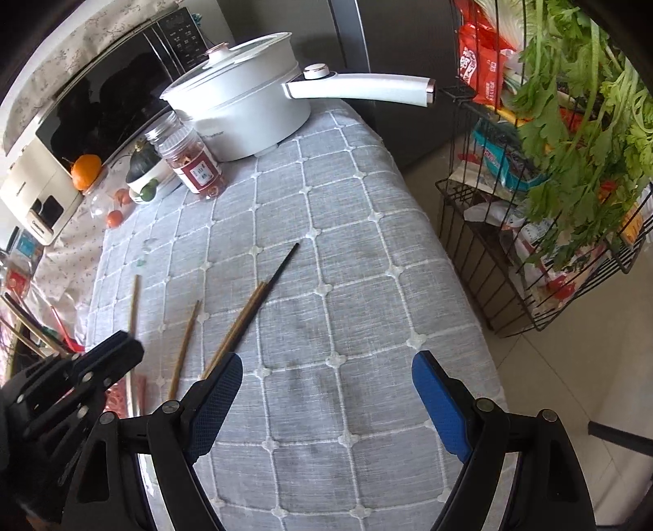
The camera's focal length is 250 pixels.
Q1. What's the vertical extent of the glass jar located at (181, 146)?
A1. It stands 141 mm high.

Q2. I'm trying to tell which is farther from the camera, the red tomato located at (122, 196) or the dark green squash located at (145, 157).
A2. The more distant is the red tomato.

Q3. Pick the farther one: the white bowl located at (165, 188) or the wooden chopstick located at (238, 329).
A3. I'd go with the white bowl.

